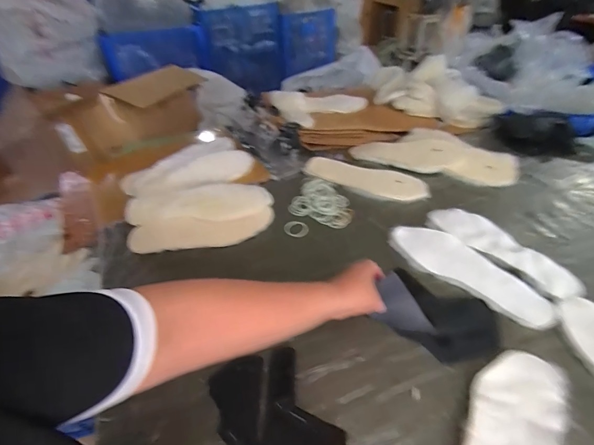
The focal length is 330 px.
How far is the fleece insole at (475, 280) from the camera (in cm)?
58.4
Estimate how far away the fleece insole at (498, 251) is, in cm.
61.7
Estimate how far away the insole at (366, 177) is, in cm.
79.5
